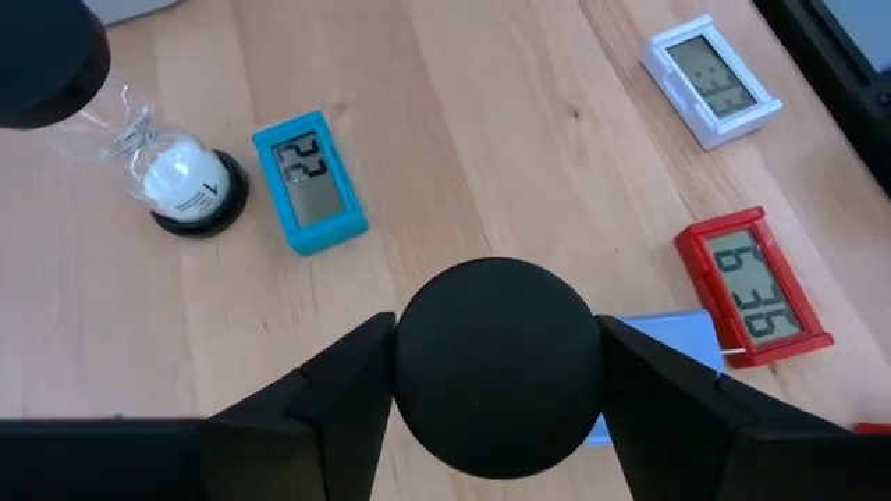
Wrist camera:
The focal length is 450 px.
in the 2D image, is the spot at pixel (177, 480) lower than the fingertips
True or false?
True.
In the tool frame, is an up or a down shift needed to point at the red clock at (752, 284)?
In the tool frame, the vertical direction toward the red clock at (752, 284) is down.
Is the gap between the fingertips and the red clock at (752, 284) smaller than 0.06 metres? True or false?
False
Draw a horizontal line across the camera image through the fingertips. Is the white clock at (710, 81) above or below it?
In the camera image, the white clock at (710, 81) is above the fingertips.
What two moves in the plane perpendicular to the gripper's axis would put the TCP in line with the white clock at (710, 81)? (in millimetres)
It's 118 millimetres right and 61 millimetres up in the gripper's frame.
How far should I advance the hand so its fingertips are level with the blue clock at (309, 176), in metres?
The blue clock at (309, 176) is 0.112 metres ahead.
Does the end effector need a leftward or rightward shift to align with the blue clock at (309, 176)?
My answer: left.
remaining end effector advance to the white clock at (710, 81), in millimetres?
Estimated 139 millimetres.
